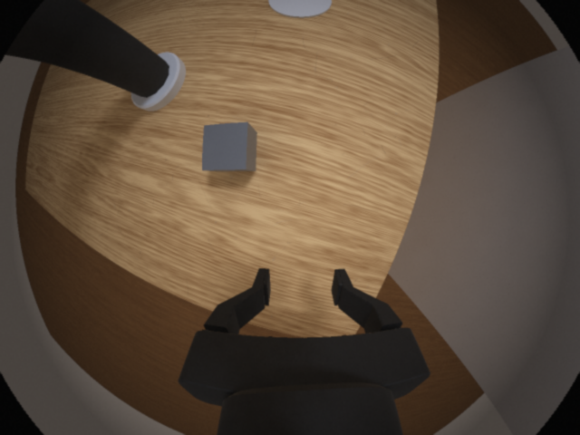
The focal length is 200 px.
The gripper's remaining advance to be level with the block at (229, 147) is 8.0 centimetres.
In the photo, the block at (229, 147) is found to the left of the gripper.
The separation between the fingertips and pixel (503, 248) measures 43.3 centimetres.
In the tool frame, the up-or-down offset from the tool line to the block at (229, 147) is 8.6 centimetres up.
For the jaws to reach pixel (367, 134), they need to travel 8.2 centimetres right, 10.0 centimetres up and 12.6 centimetres forward.
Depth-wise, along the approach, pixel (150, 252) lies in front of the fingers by 9.9 centimetres.
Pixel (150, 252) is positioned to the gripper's left.
